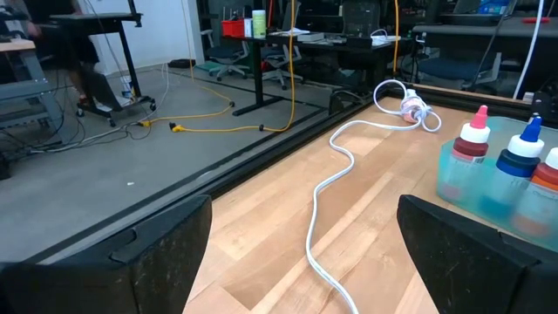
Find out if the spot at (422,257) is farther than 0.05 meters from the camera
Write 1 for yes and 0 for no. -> 1
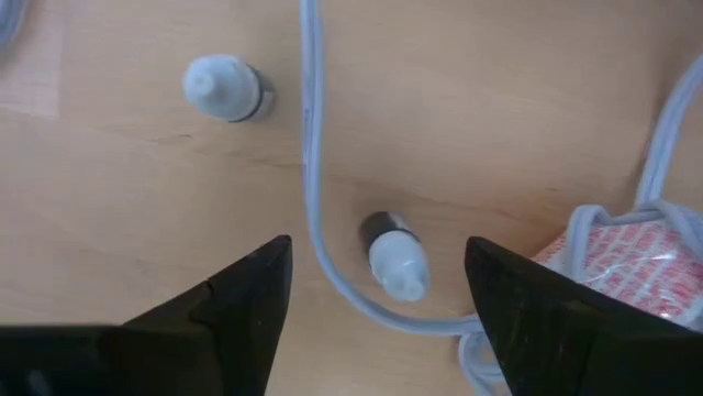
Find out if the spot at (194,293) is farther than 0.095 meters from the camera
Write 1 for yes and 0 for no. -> 0
